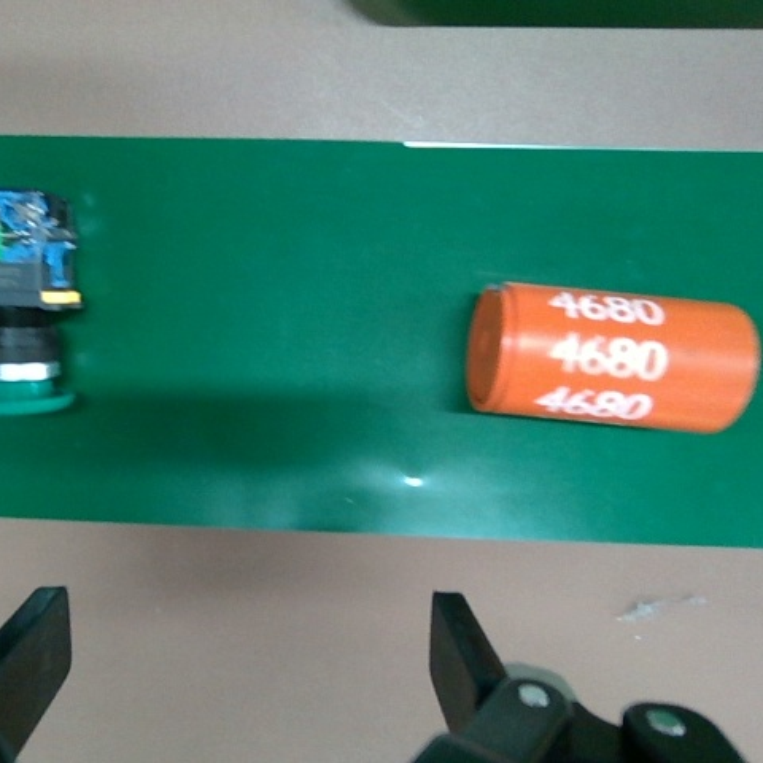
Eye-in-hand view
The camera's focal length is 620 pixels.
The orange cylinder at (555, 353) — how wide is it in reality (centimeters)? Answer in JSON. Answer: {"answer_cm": 4.4}
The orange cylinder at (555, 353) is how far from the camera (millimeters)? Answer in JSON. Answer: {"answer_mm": 195}
